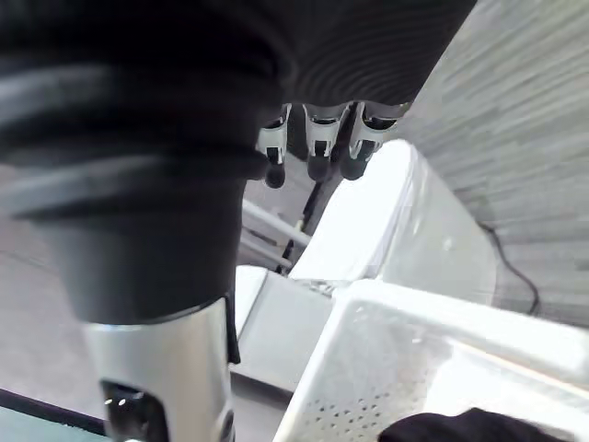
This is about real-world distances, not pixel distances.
Operator: How far is pixel column 86, row 331 from pixel column 406, row 102?
Robot: 19.4 centimetres
Operator: Which has the lower depth value, pixel column 570, row 287 or pixel column 386, row 395?
Robot: pixel column 386, row 395
Operator: is pixel column 158, row 215 further away than 3 centimetres from cam
Write 1 for yes and 0 for no.
Robot: 1
Operator: Not the pixel distance, the real one: how far is pixel column 386, row 395 from pixel column 570, row 287?
Robot: 50.6 centimetres
Operator: Not the pixel distance, the real one: how far is pixel column 177, row 330 from pixel column 518, row 20?
Robot: 155.5 centimetres
Operator: Depth estimate for pixel column 86, row 331, please.
Robot: 8.6 centimetres
Operator: Camera distance of pixel column 518, row 20?
Robot: 102.8 centimetres
Operator: Of the two, pixel column 177, row 330 and pixel column 406, row 102, which one is farther back?
Robot: pixel column 406, row 102
